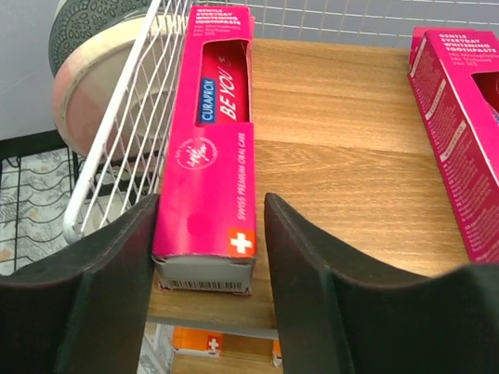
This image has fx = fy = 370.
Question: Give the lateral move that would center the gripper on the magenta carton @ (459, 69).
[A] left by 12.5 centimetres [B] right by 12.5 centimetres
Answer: B

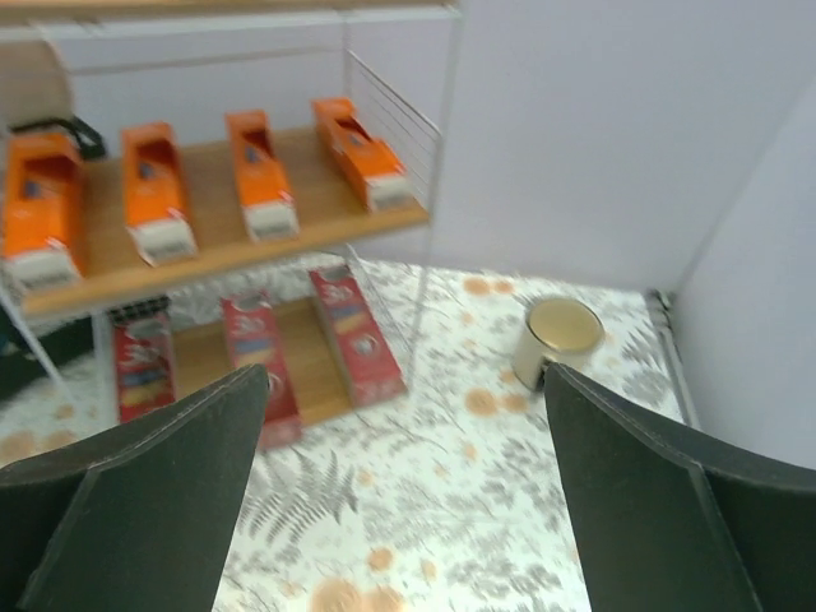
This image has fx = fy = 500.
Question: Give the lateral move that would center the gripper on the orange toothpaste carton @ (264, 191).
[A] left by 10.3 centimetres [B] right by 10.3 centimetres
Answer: A

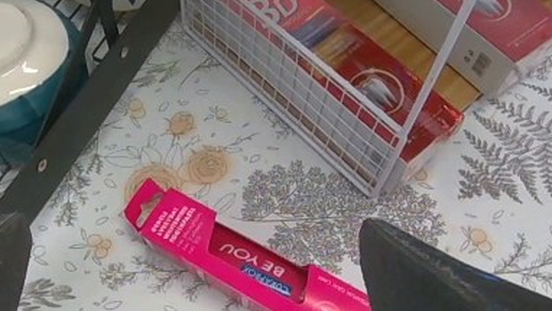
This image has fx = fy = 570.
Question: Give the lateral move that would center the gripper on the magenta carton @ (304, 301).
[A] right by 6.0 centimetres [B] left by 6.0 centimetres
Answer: A

